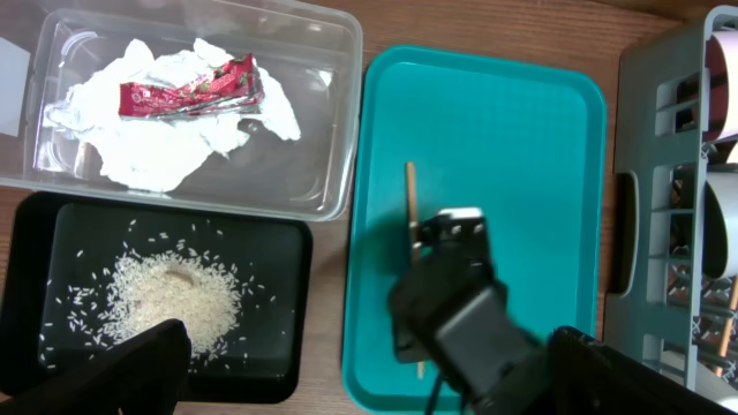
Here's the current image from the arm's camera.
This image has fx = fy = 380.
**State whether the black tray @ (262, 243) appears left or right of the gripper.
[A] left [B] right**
A

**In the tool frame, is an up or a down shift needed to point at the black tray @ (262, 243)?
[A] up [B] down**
B

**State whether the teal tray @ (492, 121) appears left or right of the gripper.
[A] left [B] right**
B

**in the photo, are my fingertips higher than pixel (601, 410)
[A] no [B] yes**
B

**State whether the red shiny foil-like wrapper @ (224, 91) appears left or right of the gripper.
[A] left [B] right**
A

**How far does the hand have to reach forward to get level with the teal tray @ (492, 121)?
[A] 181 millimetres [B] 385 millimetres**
B

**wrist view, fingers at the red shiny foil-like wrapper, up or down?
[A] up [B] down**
A

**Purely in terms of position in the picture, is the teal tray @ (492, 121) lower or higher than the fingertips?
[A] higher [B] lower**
A

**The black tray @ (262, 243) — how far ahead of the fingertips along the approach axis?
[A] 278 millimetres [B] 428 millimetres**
A

